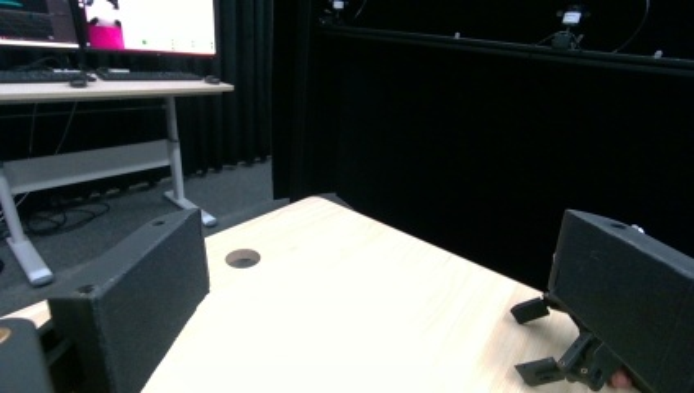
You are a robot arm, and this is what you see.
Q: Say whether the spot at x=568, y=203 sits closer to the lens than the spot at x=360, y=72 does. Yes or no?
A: yes
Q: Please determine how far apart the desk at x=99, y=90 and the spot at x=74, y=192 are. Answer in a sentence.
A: The desk at x=99, y=90 and the spot at x=74, y=192 are 0.99 metres apart.
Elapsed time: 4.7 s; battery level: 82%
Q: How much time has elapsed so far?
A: The elapsed time is 4.7 s.
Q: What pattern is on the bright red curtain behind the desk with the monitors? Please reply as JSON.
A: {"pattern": null, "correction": "The curtain behind that desk is black or very dark, not bright red, and it looks plain."}
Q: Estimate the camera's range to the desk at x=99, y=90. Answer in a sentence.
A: The scene depth at the desk at x=99, y=90 is 1.34 metres.
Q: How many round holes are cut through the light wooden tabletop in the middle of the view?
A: There is one round hole visible in that tabletop.
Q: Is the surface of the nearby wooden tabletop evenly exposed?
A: No, it's overexposed in places.
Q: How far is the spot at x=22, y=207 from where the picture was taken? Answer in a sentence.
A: The camera sees the spot at x=22, y=207 at a depth of 1.81 metres.
